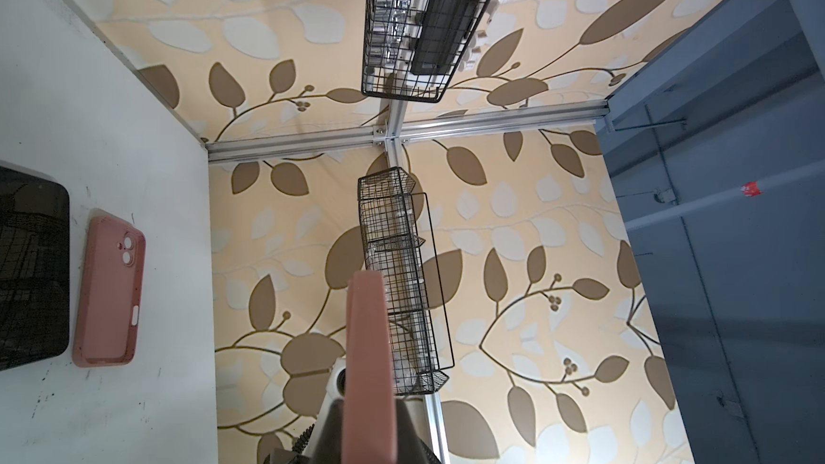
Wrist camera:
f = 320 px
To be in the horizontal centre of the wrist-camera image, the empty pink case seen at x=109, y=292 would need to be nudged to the right.
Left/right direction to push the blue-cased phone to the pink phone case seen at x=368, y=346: right.
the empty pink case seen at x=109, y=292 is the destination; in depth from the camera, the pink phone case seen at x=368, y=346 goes farther
